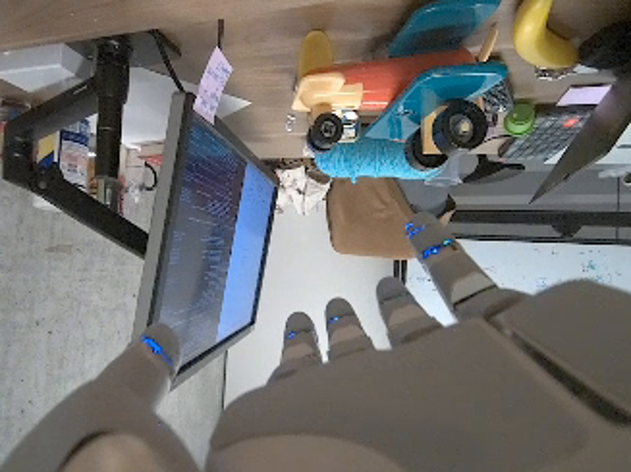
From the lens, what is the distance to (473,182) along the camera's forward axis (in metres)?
1.666

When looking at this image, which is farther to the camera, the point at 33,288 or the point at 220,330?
the point at 33,288

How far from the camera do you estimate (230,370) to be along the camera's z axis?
2286 mm

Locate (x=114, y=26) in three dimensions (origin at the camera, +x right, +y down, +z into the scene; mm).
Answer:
(-253, -242, 509)

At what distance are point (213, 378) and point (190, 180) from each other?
73.75 inches

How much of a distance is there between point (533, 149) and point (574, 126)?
152mm

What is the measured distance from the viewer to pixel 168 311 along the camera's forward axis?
0.548m

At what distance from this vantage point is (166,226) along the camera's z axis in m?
0.502

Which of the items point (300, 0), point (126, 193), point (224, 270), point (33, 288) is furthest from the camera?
point (126, 193)

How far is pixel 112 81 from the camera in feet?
1.897

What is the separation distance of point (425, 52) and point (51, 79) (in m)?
0.566

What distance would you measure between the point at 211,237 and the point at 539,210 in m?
1.537

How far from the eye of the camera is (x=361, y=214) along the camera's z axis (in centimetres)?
180.3

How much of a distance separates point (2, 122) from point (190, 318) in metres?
0.709

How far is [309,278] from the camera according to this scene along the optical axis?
2.225 meters

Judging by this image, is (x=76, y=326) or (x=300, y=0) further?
(x=76, y=326)

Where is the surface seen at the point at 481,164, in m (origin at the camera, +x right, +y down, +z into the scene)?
(0.583, -0.236, 1.653)

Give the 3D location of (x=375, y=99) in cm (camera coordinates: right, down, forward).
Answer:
(7.4, -16.6, 58.6)

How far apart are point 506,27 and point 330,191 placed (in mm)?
1242

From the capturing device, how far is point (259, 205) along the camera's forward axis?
3.212 ft

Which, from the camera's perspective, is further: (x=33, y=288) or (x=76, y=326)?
(x=76, y=326)

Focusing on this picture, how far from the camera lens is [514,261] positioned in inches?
70.79

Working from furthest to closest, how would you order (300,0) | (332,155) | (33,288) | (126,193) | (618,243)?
(618,243) > (126,193) > (33,288) > (332,155) > (300,0)
